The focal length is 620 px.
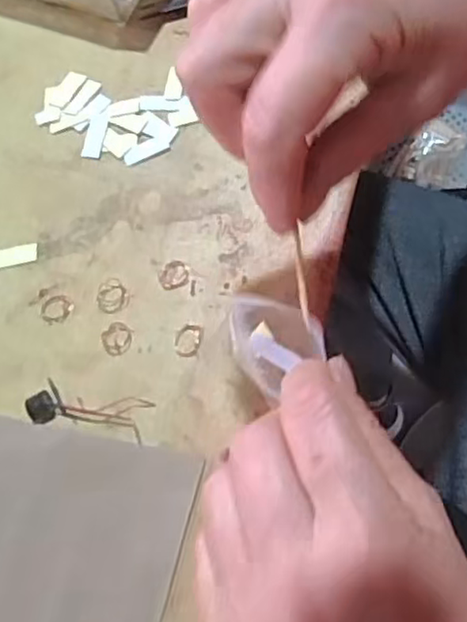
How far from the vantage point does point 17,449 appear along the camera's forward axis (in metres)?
0.355

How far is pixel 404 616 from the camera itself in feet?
0.634

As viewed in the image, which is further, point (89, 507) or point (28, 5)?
point (28, 5)

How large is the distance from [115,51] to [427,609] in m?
0.372

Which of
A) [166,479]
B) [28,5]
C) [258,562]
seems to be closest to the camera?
[258,562]

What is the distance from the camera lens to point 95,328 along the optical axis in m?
0.366

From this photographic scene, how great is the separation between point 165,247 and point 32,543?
0.149 m

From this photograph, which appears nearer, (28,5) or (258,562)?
(258,562)

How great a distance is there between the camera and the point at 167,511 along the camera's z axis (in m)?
0.338

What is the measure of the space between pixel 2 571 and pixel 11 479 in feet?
0.121

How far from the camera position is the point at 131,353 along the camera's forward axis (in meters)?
0.360

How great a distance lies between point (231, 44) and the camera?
0.171m

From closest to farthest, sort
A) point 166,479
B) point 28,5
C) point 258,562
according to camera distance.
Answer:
1. point 258,562
2. point 166,479
3. point 28,5

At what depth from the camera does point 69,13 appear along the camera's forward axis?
1.418 feet

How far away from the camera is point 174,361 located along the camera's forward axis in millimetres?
356

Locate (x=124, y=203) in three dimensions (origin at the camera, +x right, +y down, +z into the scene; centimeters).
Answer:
(-6.3, -6.7, 38.7)

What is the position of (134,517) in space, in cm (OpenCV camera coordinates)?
(-4.1, 8.9, 34.0)

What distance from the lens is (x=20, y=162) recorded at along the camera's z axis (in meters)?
0.405

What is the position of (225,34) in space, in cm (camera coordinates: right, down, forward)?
(-0.3, -8.0, 17.0)

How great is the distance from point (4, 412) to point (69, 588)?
3.41 inches

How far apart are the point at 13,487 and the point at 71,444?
3.0 cm

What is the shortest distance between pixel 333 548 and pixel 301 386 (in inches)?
1.80

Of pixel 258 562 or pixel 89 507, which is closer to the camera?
pixel 258 562
